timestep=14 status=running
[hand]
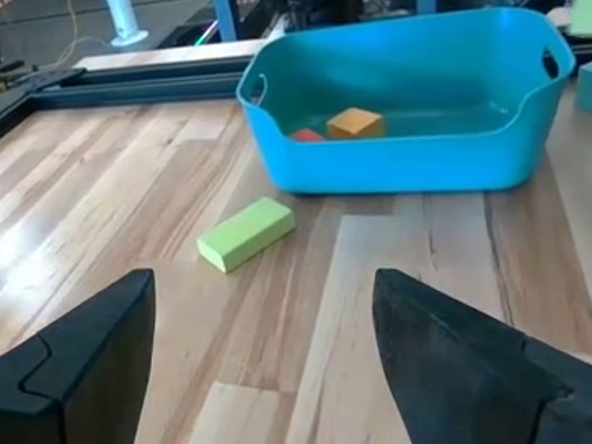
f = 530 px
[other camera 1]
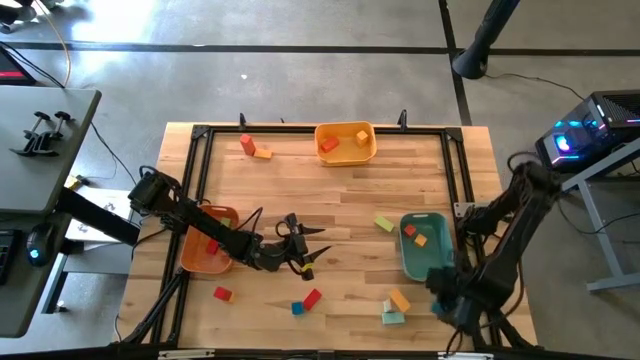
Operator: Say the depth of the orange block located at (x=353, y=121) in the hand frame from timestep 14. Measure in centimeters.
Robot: 40.9 centimeters.
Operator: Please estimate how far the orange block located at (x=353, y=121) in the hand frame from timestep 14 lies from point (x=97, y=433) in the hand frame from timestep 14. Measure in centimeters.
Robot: 36.4 centimeters.
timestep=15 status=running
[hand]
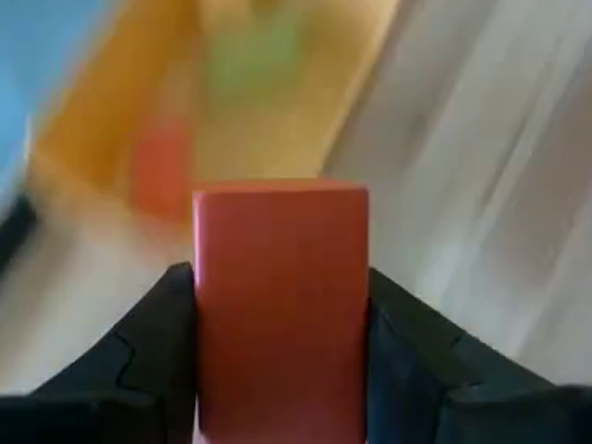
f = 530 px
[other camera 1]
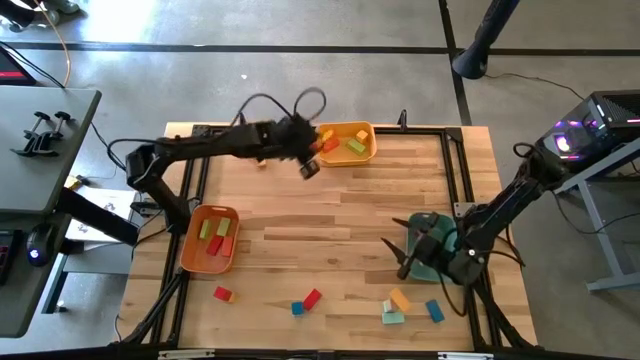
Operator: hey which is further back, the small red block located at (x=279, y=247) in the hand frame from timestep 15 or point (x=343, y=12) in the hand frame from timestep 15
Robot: Point (x=343, y=12) in the hand frame from timestep 15.
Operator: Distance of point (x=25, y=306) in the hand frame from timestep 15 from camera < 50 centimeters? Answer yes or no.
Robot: Yes.
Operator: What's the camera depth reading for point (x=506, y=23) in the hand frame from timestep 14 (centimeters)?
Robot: 40.9 centimeters.
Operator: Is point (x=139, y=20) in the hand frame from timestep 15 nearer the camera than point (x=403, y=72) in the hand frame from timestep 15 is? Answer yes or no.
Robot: Yes.
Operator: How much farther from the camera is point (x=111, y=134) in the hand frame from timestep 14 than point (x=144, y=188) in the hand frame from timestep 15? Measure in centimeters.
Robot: 23.7 centimeters.
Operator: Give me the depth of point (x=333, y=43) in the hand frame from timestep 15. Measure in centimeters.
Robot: 33.9 centimeters.
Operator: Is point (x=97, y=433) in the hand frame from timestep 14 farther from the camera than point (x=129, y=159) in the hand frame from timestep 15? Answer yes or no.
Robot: No.
